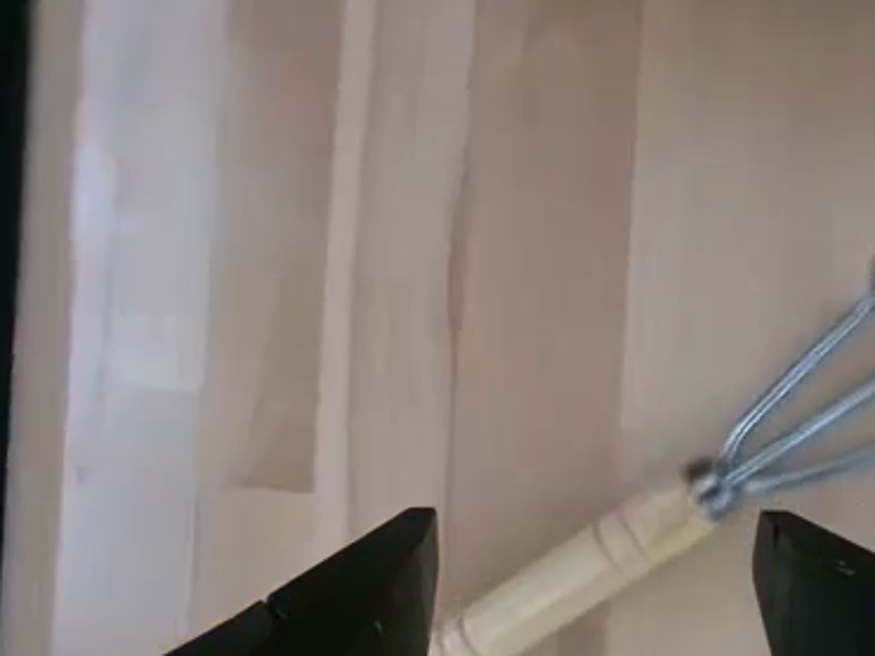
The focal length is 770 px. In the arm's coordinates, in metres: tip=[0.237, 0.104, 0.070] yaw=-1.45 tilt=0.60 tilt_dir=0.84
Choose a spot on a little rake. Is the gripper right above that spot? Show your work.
Little rake: pixel (645, 534)
Where the gripper would land: (699, 516)
Offset right in the picture ~ -0.013 m
Offset up in the picture ~ -0.005 m
Picture right, in the arm's axes = (cos(yaw), sin(yaw)) = (cos(-1.45), sin(-1.45)) = (0.121, -0.993)
Picture up, in the arm's axes = (-sin(yaw), cos(yaw)) = (0.993, 0.121)
Move = offset right * picture right + offset up * picture up = -0.013 * (0.121, -0.993) + (-0.005) * (0.993, 0.121) = (-0.007, 0.012) m
Goal = tip + move = (0.237, 0.104) + (-0.007, 0.012) = (0.230, 0.116) m
Length of the move = sqrt((-0.007)**2 + 0.012**2) = 0.014 m
Lined up (within 0.02 m)? 0.014 < 0.02, so yes
